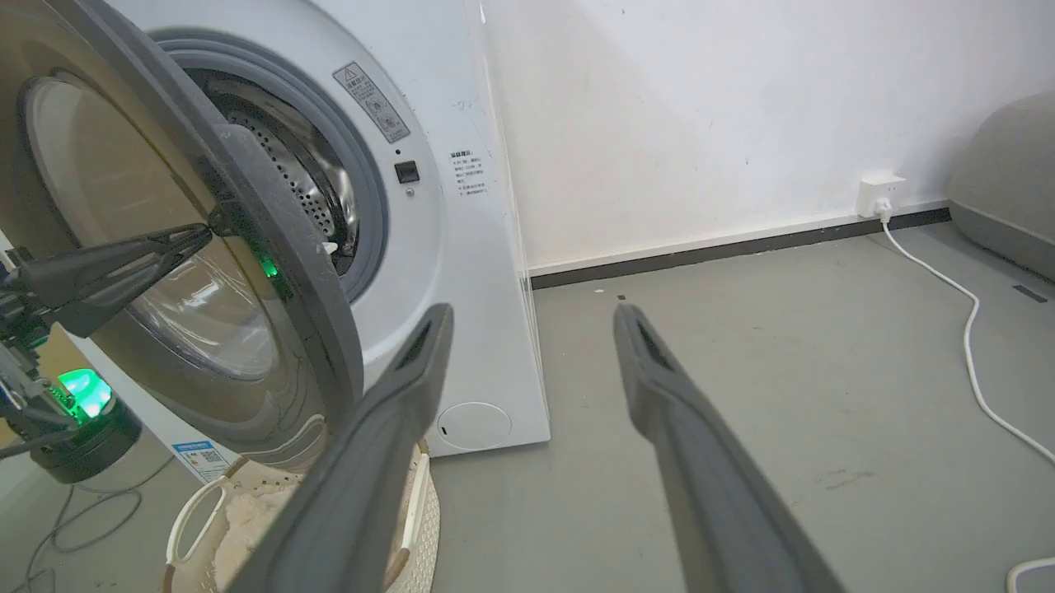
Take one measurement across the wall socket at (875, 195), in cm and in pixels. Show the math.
Actual size ≈ 11.1 cm
Edge pixels: (857, 195), (902, 195)
Apparent size = 902 - 857 = 45 px
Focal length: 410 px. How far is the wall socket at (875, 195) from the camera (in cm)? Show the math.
Distance = focal length · actual size / apparent size = 410 · 11.1 / 45 = 101.1 cm
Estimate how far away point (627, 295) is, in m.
1.034
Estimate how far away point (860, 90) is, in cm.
88.8
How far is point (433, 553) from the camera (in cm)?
51.7
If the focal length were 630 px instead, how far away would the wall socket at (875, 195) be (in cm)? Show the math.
Distance = focal length · actual size / apparent size = 630 · 11.1 / 45 = 155.4 cm
